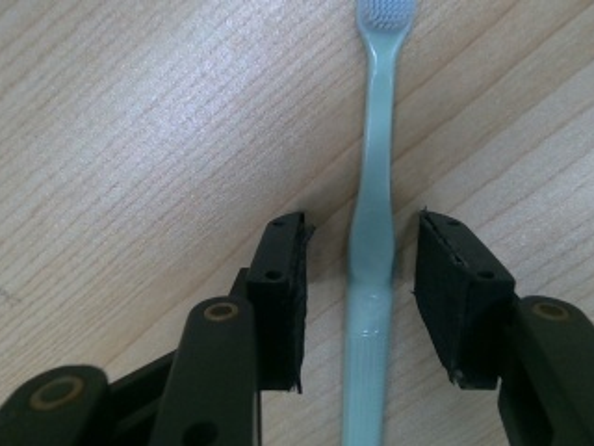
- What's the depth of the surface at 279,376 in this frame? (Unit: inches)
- about 3.0in
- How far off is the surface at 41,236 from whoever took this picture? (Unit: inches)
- about 4.6in
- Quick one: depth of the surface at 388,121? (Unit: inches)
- about 3.8in
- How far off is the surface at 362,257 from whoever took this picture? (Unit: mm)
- about 105mm
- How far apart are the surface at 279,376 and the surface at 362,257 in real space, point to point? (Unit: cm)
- about 4.0cm
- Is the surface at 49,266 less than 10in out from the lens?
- yes
